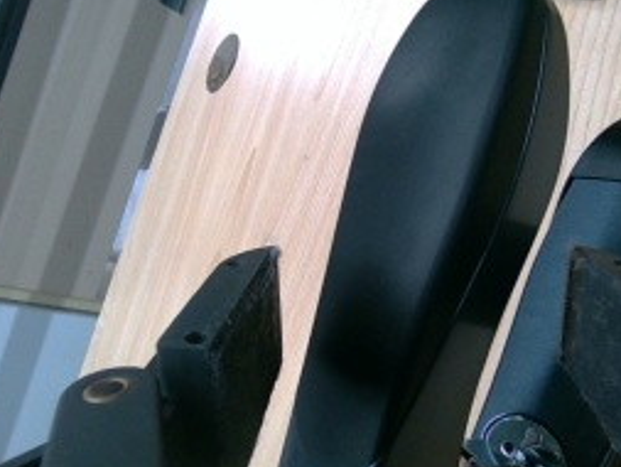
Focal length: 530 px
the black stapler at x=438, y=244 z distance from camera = 8.3 centimetres.
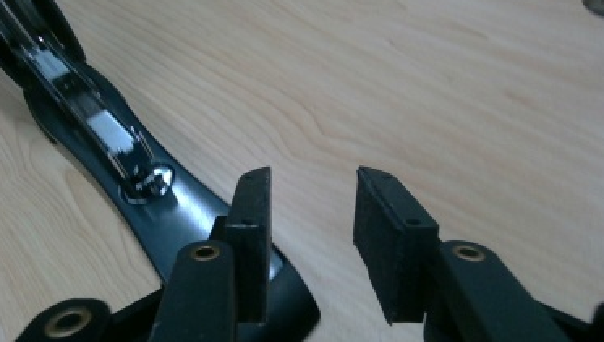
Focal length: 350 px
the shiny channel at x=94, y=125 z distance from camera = 16.8 centimetres.
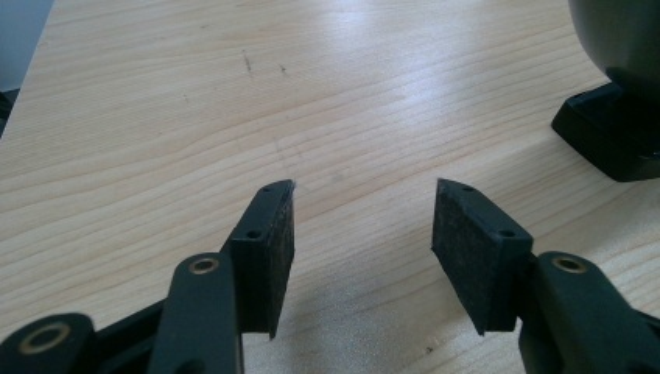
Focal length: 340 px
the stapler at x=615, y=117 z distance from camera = 14.9 centimetres.
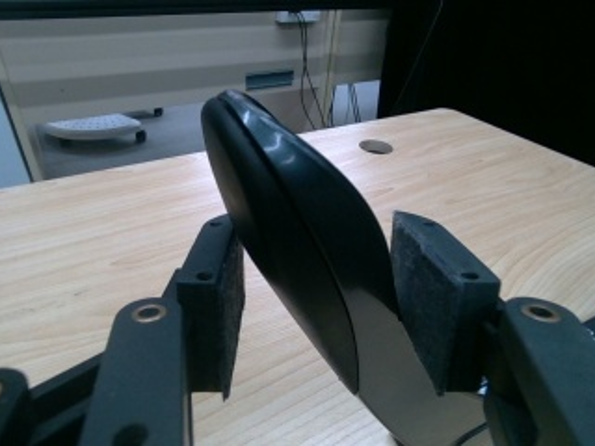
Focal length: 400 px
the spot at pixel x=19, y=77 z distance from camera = 111.6 centimetres.
